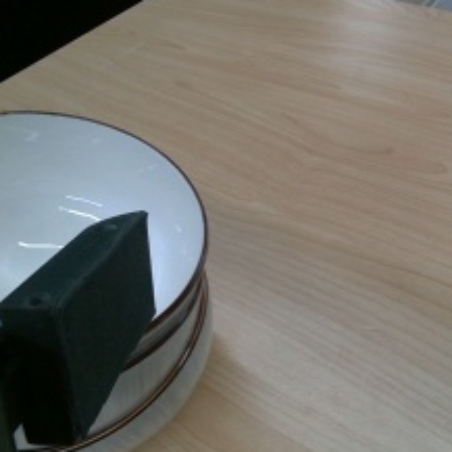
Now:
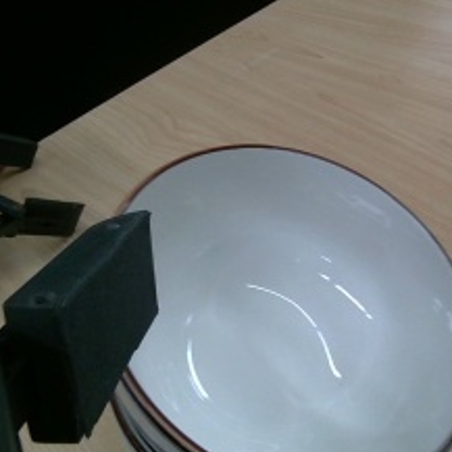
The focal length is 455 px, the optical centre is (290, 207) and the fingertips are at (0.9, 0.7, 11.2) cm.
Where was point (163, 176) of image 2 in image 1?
out of view
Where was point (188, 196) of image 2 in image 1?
out of view
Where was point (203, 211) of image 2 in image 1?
out of view
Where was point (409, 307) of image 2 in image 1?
[163, 238]
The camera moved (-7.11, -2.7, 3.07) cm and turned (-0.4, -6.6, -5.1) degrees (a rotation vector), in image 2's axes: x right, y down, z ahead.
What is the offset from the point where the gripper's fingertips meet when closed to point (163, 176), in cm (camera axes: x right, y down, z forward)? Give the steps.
Same point in image 1: out of view, so can't triangulate
Estimated depth: about 14.4 cm
Right of the camera = (x - centre x) * depth / focal length = (163 - 290) * 14.4 / 455 = -4.0 cm
Down from the camera = (y - centre y) * depth / focal length = (176 - 207) * 14.4 / 455 = -1.0 cm
From the fingertips = (right, down, depth) - fingertips = (-4.0, -1.0, 14.4) - (0.9, 0.7, 11.2) = (-4.9, -1.7, 3.2) cm
Between the fingers? no
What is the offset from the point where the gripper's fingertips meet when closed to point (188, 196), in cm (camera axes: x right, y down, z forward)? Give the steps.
Same point in image 1: out of view, so can't triangulate
Estimated depth: about 15.4 cm
Right of the camera = (x - centre x) * depth / focal length = (188 - 290) * 15.4 / 455 = -3.5 cm
Down from the camera = (y - centre y) * depth / focal length = (196 - 207) * 15.4 / 455 = -0.4 cm
From the fingertips = (right, down, depth) - fingertips = (-3.5, -0.4, 15.4) - (0.9, 0.7, 11.2) = (-4.4, -1.1, 4.2) cm
Between the fingers? no
